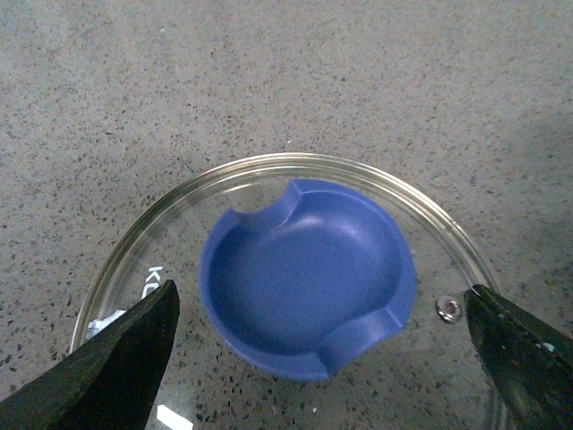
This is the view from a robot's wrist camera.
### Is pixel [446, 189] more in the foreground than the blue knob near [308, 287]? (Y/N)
N

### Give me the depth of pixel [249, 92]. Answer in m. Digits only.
0.22

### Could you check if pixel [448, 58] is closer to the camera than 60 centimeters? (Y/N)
Y

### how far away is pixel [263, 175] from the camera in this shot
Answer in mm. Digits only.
181

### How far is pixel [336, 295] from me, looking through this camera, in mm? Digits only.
100

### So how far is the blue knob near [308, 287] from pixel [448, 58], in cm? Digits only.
23

